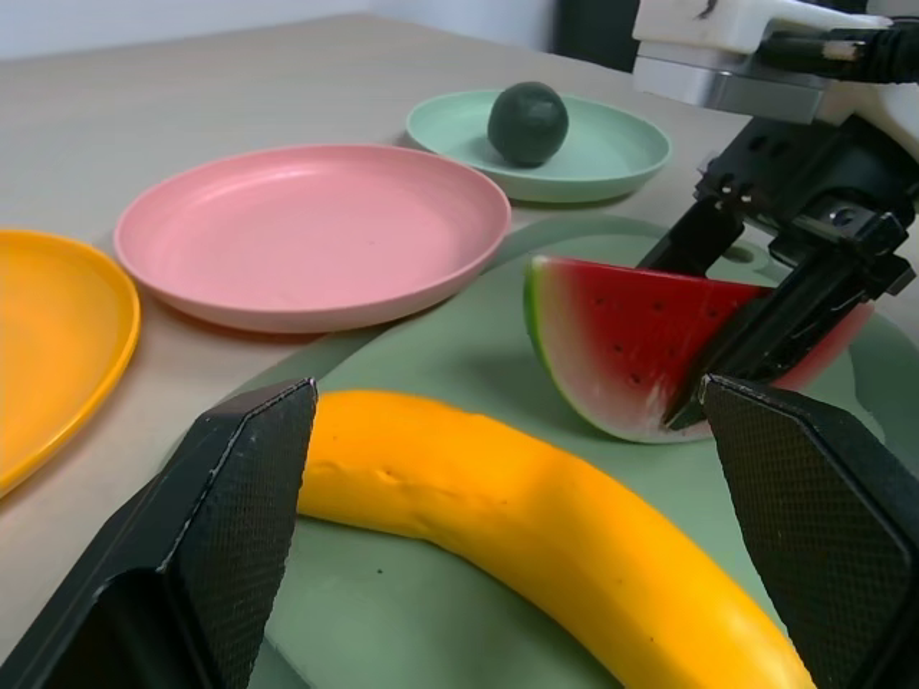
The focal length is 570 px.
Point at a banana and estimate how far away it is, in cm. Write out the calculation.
Location: (417, 467)
Edge pixels: (534, 604), (602, 474)
Size in pixels = √((602 − 534)² + (604 − 474)²) = 147 px
Physical size ≈ 3.7 cm
Distance from the camera = focal length × physical size ÷ size in pixels = 570 × 3.7 ÷ 147 = 14.3 cm
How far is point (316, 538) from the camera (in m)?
0.165
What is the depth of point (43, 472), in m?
0.187
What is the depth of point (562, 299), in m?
0.179
